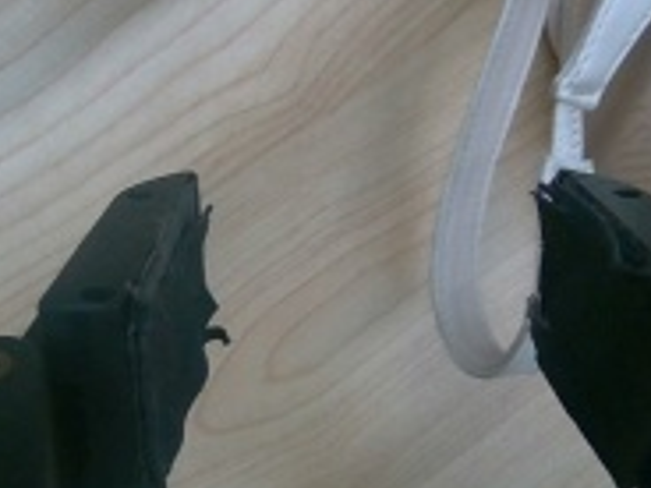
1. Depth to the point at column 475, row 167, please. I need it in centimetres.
The z-distance from the camera to the point at column 475, row 167 is 17.3 cm.
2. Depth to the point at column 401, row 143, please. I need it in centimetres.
The z-distance from the camera to the point at column 401, row 143 is 19.7 cm.
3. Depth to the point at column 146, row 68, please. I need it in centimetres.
The z-distance from the camera to the point at column 146, row 68 is 19.1 cm.
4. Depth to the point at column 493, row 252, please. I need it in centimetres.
The z-distance from the camera to the point at column 493, row 252 is 19.9 cm.
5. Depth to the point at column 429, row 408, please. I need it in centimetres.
The z-distance from the camera to the point at column 429, row 408 is 19.9 cm.
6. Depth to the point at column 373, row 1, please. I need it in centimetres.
The z-distance from the camera to the point at column 373, row 1 is 19.5 cm.
